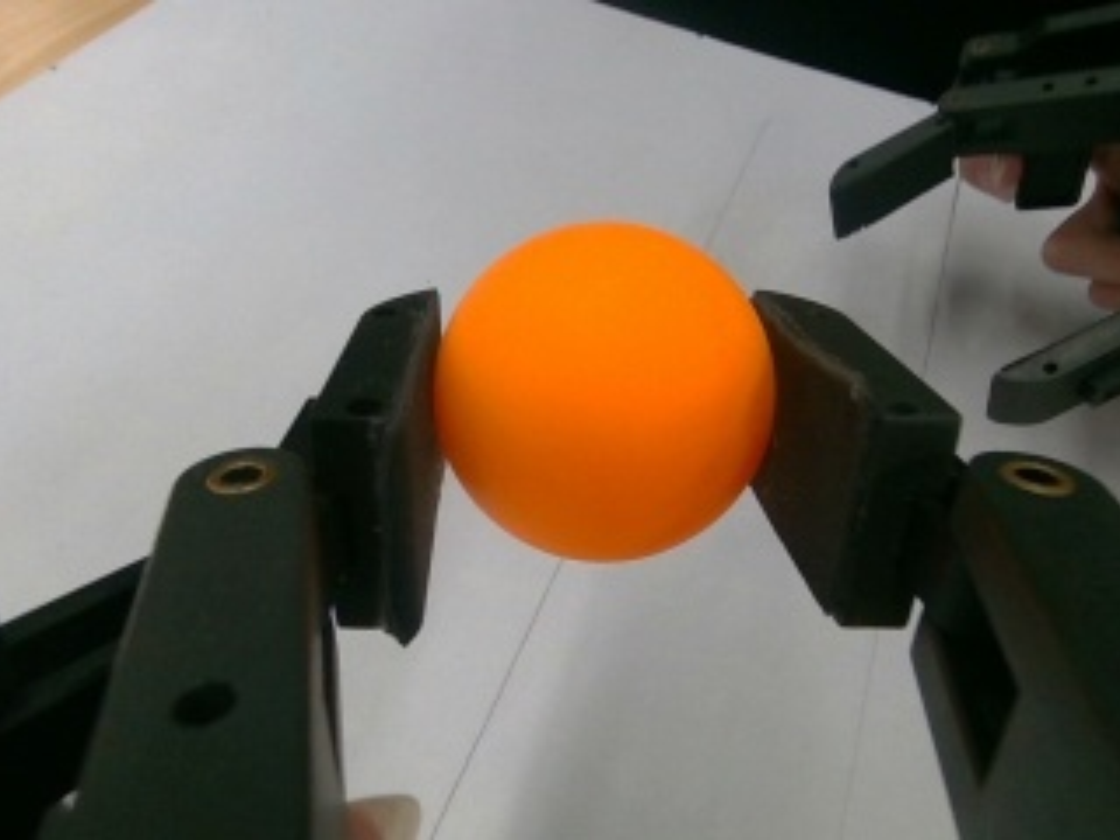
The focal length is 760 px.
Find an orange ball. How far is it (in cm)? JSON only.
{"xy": [603, 358], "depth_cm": 7.0}
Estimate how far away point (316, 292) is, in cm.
27.5
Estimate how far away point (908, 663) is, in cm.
21.9
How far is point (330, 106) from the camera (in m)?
0.343
